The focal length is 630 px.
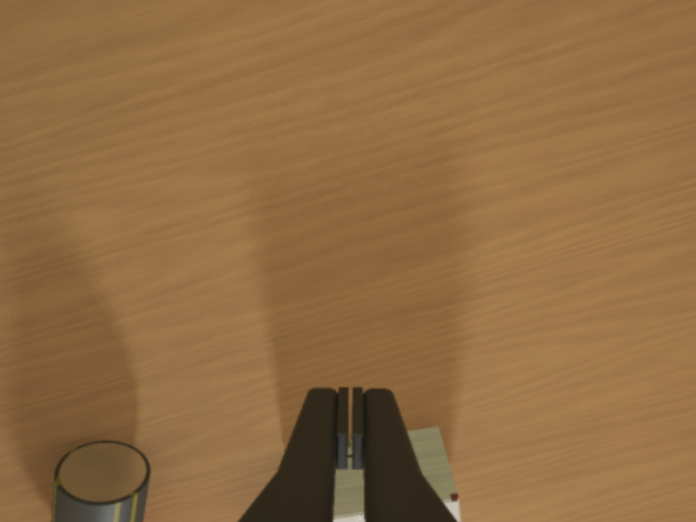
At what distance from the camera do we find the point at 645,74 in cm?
19.8

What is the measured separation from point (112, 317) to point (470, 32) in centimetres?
15.3

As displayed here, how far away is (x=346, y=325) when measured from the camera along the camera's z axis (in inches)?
9.01

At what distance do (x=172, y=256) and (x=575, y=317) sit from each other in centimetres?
14.7

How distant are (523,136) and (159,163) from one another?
117 millimetres

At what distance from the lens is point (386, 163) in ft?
0.674

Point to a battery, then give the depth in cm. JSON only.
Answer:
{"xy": [99, 498], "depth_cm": 21.7}

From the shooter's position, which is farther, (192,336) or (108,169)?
(192,336)

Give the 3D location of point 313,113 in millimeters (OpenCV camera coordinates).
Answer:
(-11, -46, 198)

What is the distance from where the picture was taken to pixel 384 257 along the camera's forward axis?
21.9 centimetres

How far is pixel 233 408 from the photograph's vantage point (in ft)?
0.790

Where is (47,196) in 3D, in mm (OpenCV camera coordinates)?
(-97, -21, 204)

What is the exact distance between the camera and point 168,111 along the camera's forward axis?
0.195 meters

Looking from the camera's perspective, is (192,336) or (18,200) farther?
(192,336)

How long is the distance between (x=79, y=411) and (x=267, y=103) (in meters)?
0.138

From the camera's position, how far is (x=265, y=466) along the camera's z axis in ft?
0.831

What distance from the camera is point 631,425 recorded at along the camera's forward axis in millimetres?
255
